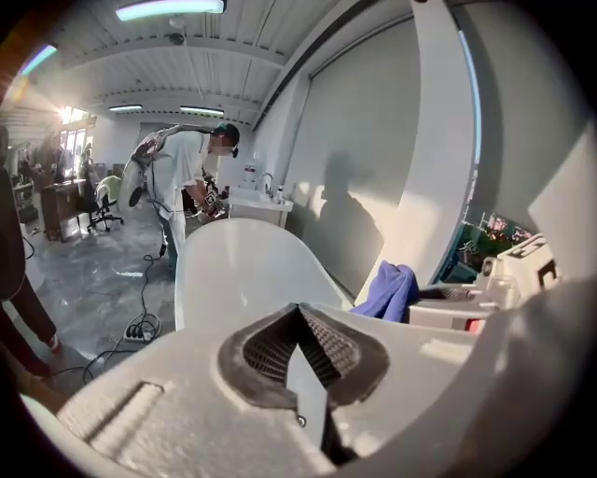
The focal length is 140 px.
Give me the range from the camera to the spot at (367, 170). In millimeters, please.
718

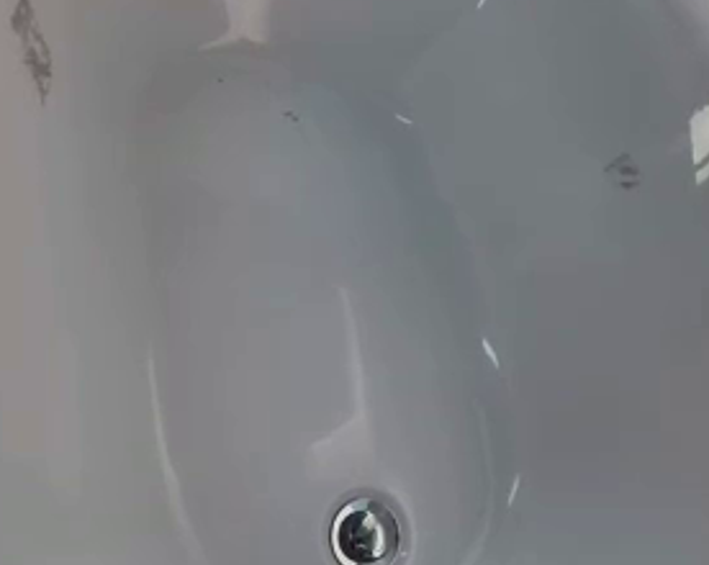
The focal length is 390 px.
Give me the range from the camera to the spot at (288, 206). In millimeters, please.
458

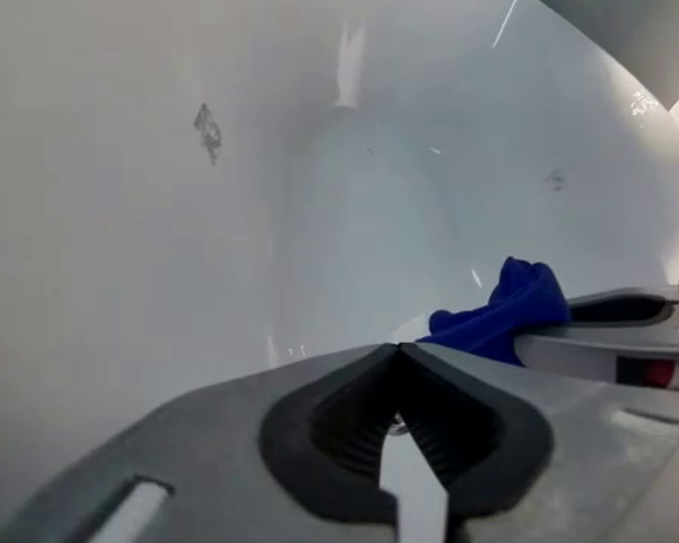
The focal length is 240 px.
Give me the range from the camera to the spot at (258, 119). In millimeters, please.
359

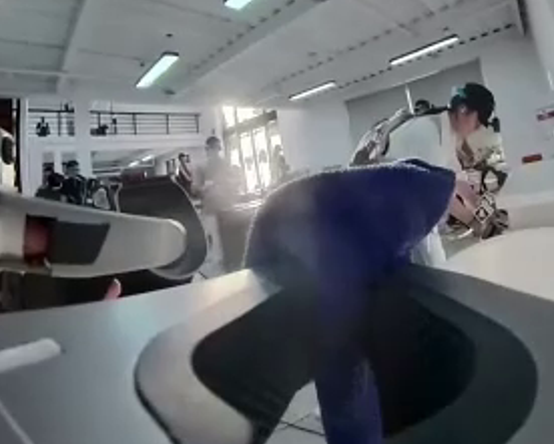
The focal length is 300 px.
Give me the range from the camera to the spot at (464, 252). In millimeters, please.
1017

